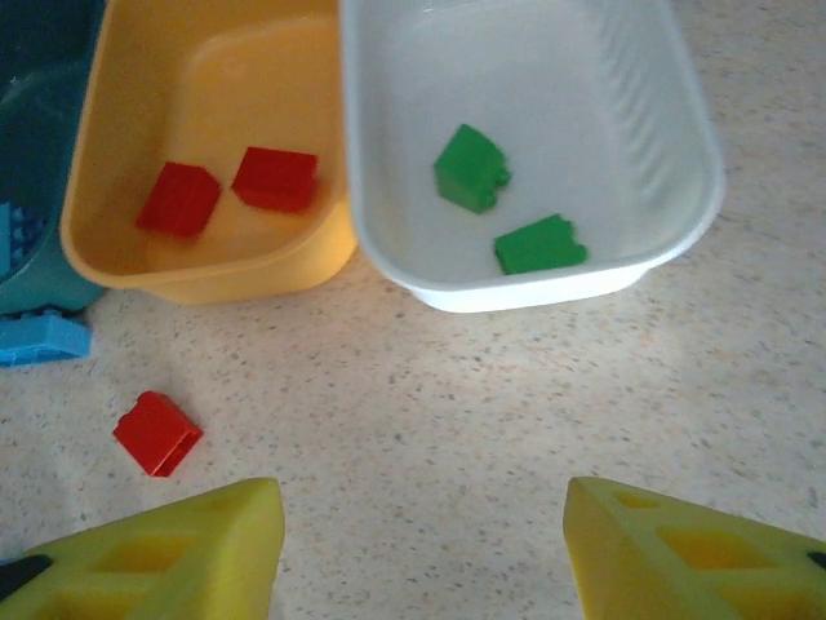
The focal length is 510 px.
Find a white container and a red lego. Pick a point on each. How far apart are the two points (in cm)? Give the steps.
White container: pixel (584, 87), depth ~ 30.9 cm
Red lego: pixel (156, 432), depth ~ 27.8 cm
Gap in the image plane ~ 32.1 cm
Depth gap = 30.9 - 27.8 = 3.1 cm
Distance = sqrt(gap in the image plane**2 + depth gap**2) = sqrt(32.1**2 + 3.1**2) = 32.2 cm
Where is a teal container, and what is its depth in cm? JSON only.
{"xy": [47, 35], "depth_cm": 38.4}
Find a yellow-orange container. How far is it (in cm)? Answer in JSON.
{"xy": [199, 80], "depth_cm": 37.6}
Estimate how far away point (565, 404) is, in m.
0.26
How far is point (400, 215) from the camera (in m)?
0.30
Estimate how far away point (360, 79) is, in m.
0.27
